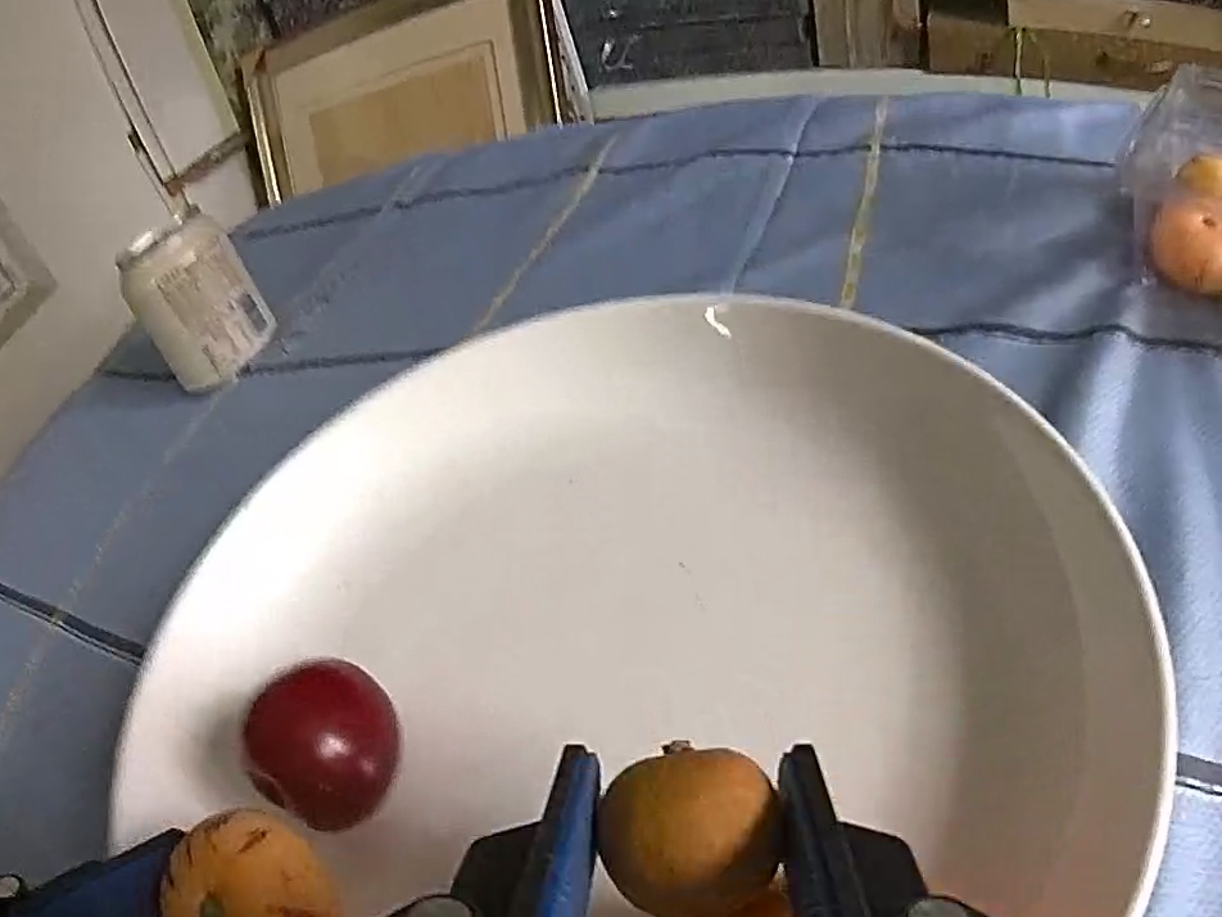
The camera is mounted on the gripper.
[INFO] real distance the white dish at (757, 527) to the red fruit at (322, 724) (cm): 12
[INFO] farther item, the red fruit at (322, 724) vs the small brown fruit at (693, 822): red fruit
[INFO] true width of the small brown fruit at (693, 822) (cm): 3
